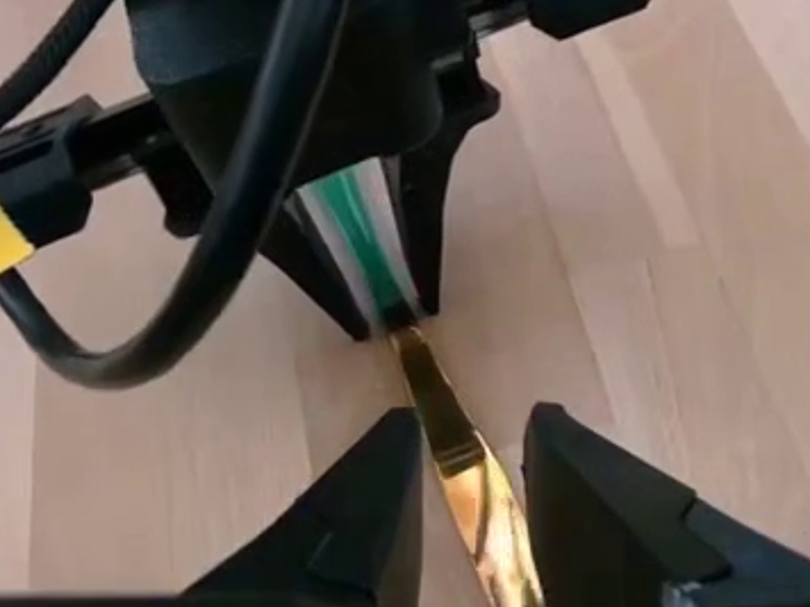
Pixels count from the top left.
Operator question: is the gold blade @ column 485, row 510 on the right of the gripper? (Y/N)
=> Y
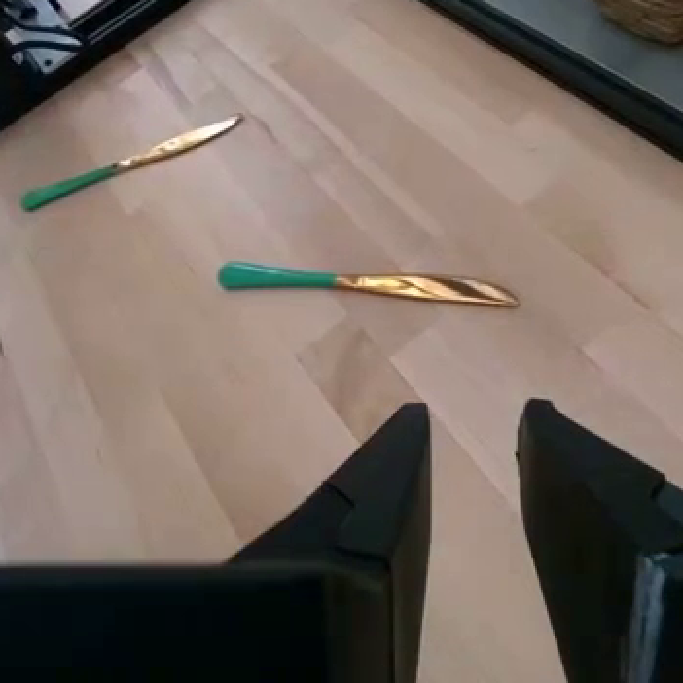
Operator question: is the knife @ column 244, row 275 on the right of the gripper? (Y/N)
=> N
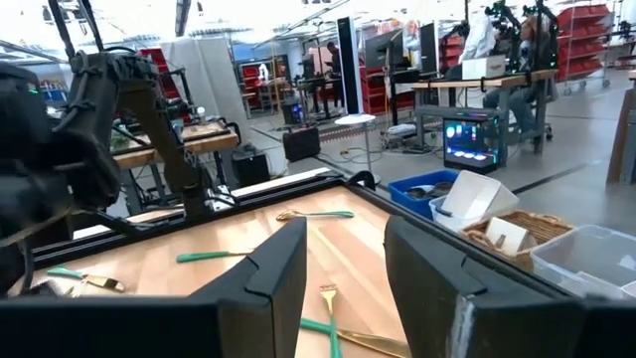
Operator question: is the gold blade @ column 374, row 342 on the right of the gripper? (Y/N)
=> Y
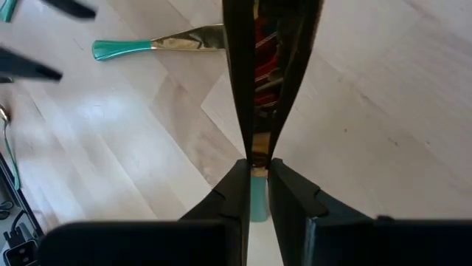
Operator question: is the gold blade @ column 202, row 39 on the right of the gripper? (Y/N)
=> N
